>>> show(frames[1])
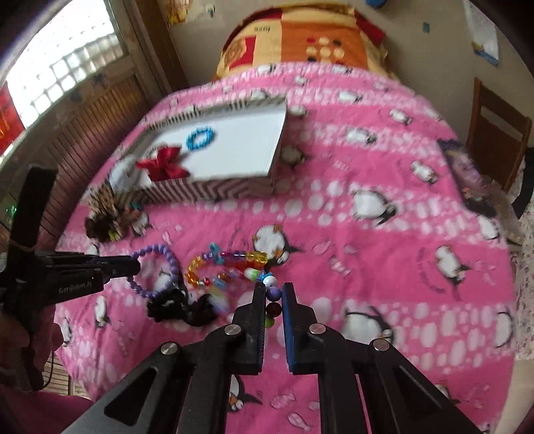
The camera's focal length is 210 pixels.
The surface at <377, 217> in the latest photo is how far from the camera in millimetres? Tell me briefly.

Somewhere near 195 millimeters.

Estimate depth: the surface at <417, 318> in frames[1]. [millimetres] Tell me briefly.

136 millimeters or so.

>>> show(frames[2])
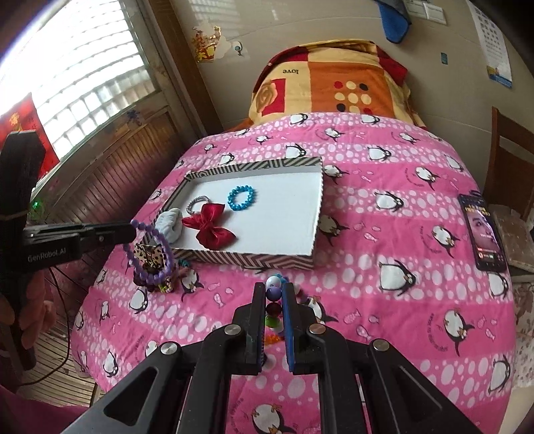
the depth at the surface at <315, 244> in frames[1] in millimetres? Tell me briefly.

About 192 millimeters.

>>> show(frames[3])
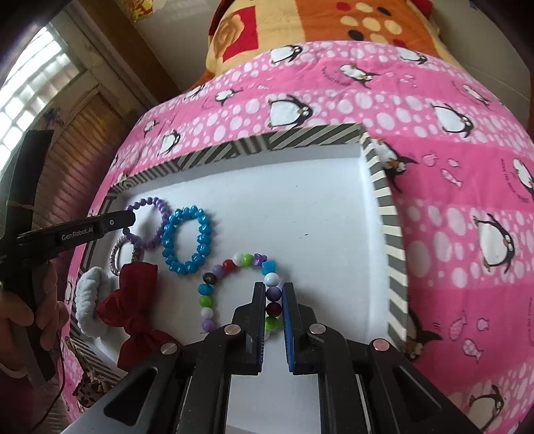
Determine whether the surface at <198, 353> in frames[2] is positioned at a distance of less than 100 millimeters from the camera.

yes

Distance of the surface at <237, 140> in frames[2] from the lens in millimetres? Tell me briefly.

The surface at <237, 140> in frames[2] sits about 575 millimeters away.

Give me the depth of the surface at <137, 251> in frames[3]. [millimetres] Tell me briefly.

Close to 196 millimeters.

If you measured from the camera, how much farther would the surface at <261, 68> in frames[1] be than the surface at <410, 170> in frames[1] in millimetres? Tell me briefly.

The surface at <261, 68> in frames[1] is farther by 190 millimeters.

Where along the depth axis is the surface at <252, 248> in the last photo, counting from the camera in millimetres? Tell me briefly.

Its depth is about 154 millimeters.

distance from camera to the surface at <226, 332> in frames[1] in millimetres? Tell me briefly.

I'd say 72 millimeters.

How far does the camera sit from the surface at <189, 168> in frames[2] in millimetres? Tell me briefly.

Its depth is about 551 millimeters.

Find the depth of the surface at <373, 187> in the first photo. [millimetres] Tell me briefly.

Around 216 millimeters.

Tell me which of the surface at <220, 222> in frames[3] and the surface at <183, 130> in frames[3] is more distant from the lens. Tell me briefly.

The surface at <183, 130> in frames[3], it's more distant.

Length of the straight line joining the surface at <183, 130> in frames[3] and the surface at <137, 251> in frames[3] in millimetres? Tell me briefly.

It comes to 197 millimeters.

